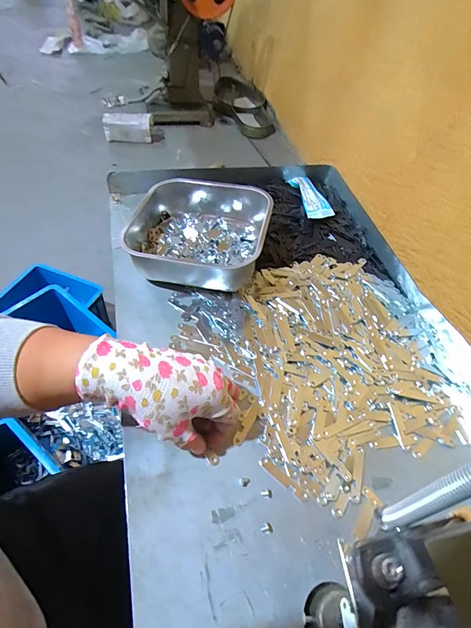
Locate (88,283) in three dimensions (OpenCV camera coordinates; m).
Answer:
(-0.528, -0.108, 1.263)

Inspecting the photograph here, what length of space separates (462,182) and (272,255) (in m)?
1.06

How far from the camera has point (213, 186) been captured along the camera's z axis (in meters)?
0.53

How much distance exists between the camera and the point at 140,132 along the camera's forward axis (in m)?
2.08

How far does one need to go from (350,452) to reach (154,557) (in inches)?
8.05

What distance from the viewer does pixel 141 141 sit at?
211.9 centimetres

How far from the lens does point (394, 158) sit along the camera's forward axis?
4.947ft

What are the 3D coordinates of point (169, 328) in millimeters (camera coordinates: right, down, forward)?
(-82, 18, 437)

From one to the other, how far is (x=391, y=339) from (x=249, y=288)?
19.2 centimetres

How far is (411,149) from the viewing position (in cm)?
140.4

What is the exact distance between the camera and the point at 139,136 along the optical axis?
2101mm

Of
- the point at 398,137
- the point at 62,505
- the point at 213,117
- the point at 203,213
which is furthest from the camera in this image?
the point at 213,117

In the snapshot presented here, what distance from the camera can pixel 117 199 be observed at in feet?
1.89

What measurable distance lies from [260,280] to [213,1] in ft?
6.99

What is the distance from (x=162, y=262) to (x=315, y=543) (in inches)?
12.86

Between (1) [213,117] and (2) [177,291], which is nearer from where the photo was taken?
(2) [177,291]

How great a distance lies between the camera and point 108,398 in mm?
283

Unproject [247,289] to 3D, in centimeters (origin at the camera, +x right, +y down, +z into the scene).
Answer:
(1.6, -3.2, 46.9)

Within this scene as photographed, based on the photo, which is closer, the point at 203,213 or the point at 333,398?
the point at 333,398

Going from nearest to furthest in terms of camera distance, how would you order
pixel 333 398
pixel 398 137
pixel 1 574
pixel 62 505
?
1. pixel 1 574
2. pixel 333 398
3. pixel 62 505
4. pixel 398 137

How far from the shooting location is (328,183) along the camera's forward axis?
651mm

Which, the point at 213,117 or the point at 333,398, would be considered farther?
the point at 213,117

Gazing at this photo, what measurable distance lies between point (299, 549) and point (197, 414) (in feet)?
0.48
